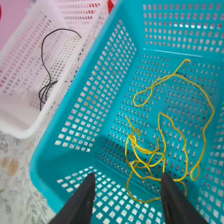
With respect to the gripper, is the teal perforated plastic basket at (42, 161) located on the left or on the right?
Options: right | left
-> left
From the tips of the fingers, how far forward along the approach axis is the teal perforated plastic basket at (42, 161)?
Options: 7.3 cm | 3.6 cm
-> 7.3 cm
